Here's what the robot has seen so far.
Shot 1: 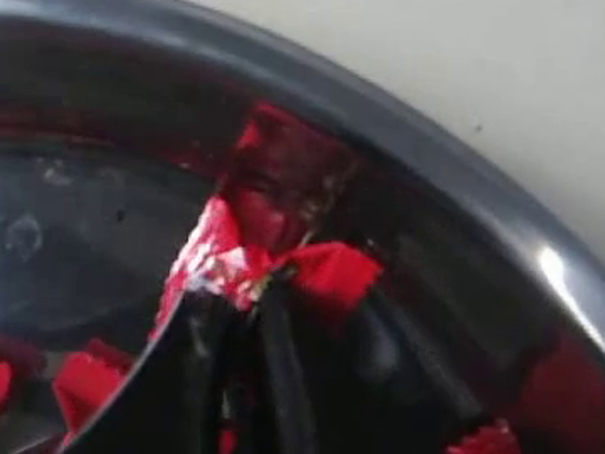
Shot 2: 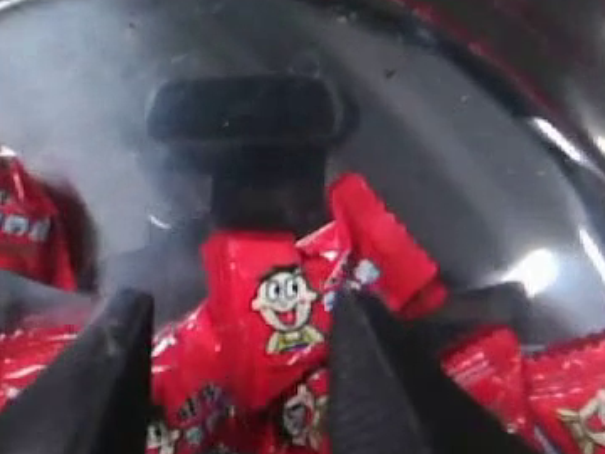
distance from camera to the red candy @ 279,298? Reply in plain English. The depth of the red candy @ 279,298 is 14.9 centimetres.
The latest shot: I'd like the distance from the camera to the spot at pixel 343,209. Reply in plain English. The camera's distance to the spot at pixel 343,209 comes out to 15.8 centimetres.
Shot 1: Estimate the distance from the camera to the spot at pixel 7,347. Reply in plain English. The camera is separated from the spot at pixel 7,347 by 13.8 centimetres.
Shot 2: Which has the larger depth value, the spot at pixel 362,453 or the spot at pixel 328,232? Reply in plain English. Between the spot at pixel 362,453 and the spot at pixel 328,232, the greater distance from the camera belongs to the spot at pixel 328,232.
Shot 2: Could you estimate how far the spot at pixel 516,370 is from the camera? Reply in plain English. Measured from the camera, the spot at pixel 516,370 is 15.6 centimetres away.
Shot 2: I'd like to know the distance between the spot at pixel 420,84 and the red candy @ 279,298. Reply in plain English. The red candy @ 279,298 lies at a distance from the spot at pixel 420,84 of about 4.9 centimetres.
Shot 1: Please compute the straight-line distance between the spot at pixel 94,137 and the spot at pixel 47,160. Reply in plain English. The Euclidean distance from the spot at pixel 94,137 to the spot at pixel 47,160 measures 1.0 centimetres.
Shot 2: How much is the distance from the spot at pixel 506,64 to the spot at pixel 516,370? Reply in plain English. The real-world distance between the spot at pixel 506,64 and the spot at pixel 516,370 is approximately 5.5 centimetres.
